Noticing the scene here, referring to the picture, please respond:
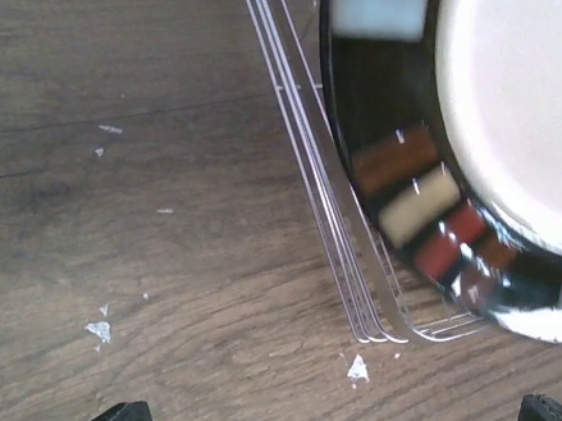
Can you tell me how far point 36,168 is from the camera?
340mm

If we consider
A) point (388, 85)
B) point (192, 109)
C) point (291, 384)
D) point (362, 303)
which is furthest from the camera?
point (192, 109)

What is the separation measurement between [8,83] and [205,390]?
0.244m

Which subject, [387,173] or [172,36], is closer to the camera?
[387,173]

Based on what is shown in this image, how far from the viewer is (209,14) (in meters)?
0.427

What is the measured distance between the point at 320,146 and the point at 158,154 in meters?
0.121

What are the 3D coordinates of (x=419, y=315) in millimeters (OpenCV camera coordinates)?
(101, 76, 353)

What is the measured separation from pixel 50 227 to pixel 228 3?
237 millimetres

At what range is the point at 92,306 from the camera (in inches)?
12.19

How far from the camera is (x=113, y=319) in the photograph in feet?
1.013

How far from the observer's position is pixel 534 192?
0.163m

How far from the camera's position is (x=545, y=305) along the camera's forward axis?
0.559 ft

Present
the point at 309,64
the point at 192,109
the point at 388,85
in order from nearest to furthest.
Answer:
the point at 388,85, the point at 192,109, the point at 309,64

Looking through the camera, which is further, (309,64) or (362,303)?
(309,64)

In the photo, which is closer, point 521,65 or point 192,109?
point 521,65

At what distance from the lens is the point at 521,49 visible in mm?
142

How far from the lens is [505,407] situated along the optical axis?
13.24 inches

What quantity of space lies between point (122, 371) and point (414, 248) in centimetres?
20.9

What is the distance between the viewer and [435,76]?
144mm

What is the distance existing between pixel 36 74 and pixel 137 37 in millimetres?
78

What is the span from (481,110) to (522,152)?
0.86 inches

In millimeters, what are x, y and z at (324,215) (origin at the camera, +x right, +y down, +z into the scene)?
(33, 4, 371)

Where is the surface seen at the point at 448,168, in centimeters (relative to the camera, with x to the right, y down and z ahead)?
(5.4, -1.4, 15.8)
